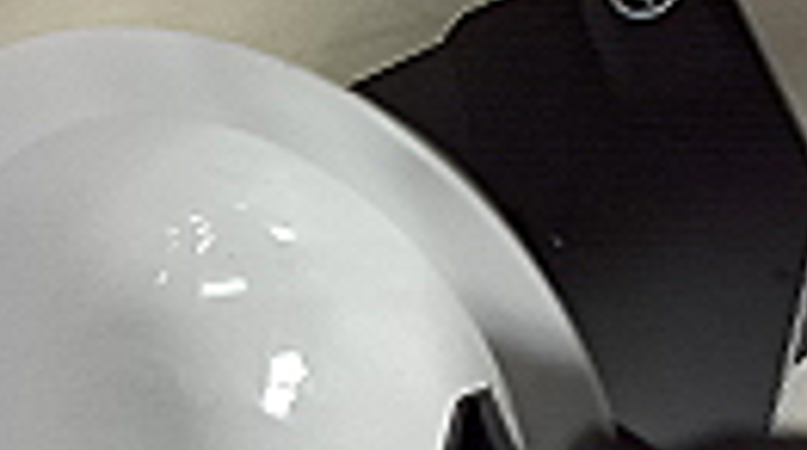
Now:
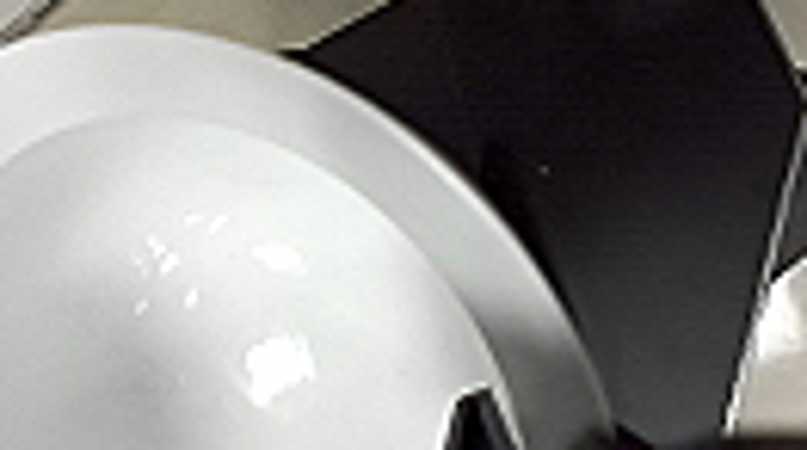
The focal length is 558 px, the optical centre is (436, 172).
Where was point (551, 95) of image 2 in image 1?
[564, 162]
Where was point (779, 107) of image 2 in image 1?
[798, 188]
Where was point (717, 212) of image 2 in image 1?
[735, 293]
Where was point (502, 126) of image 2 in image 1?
[513, 191]
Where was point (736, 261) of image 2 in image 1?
[755, 346]
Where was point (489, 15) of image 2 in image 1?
[504, 79]
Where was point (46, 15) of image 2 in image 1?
hidden
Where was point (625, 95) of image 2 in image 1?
[640, 166]
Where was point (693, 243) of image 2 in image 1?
[710, 324]
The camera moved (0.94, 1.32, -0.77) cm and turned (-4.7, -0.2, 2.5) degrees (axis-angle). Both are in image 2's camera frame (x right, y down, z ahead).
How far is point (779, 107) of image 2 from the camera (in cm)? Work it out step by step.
Match in image 1: (798, 188)
Lens distortion: small
Without the rotation = (798, 188) rotated by (4.7, 0.2, -2.5) degrees = (801, 126)
Disparity in x = 801 − 779 = 22 px
Pixels from centre = 801 − 436 = 365 px
Depth = (focal length × move right − pixels from centre × move ahead) ÷ disparity = (558 × 0.94 − 365 × (-0.77)) ÷ 22 = (524.52 − (-281.05)) ÷ 22 = 805.57 ÷ 22 = 36.6 cm
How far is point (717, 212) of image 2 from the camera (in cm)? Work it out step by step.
Match in image 1: (735, 293)
Lens distortion: small
Without the rotation = (735, 293) rotated by (4.7, 0.2, -2.5) degrees = (737, 233)
Disparity in y = 233 − 212 = 21 px
Pixels from centre = 233 − 172 = 61 px
Depth = (focal length × move down − pixels from centre × move ahead) ÷ disparity = (558 × 1.32 − 61 × (-0.77)) ÷ 21 = (736.56 − (-46.97)) ÷ 21 = 783.53 ÷ 21 = 37.3 cm
